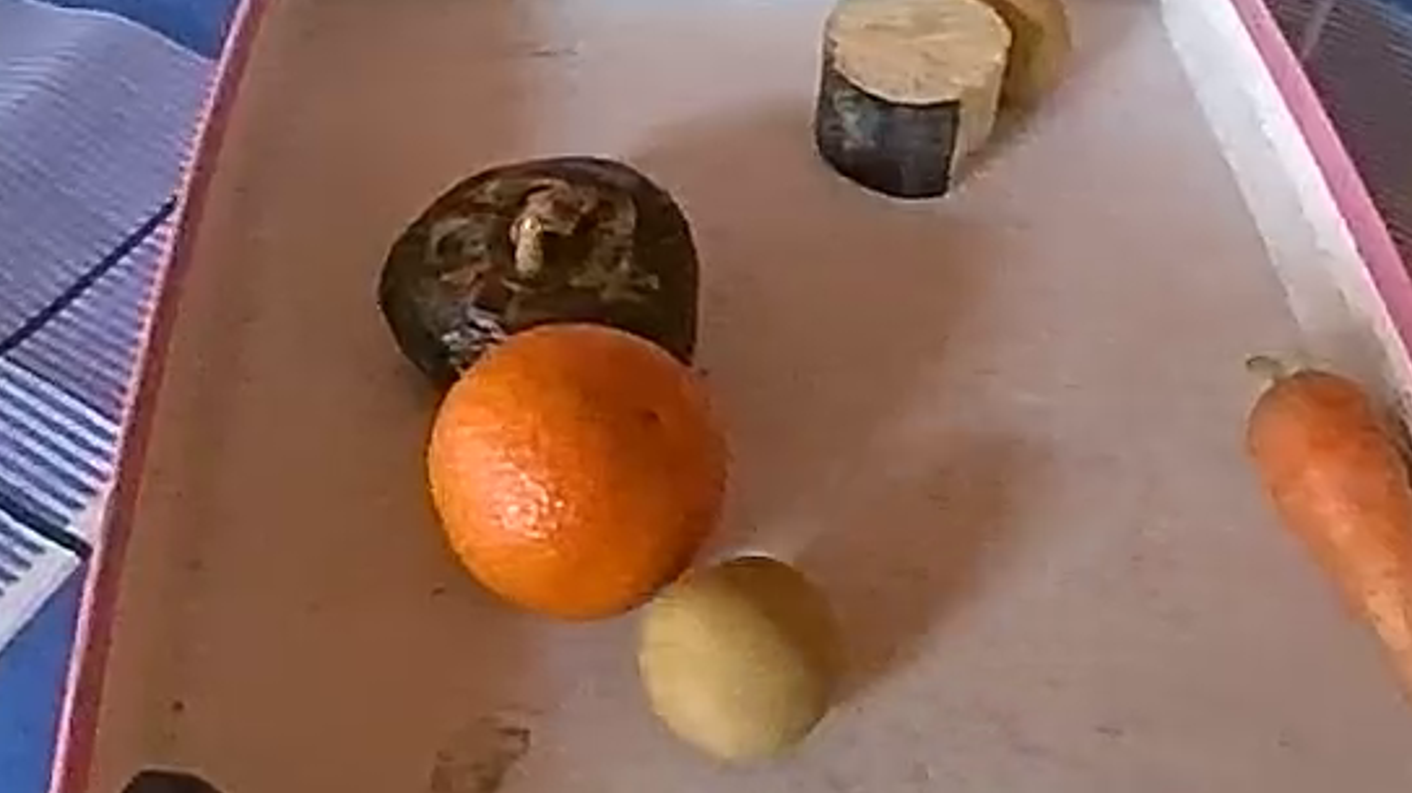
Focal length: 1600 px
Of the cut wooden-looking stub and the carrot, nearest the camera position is the carrot.
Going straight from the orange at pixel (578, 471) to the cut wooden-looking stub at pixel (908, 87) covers 108 mm.
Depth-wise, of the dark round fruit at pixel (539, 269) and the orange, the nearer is the orange.
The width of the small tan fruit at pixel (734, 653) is 24 mm.
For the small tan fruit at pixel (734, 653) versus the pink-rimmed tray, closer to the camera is the small tan fruit.
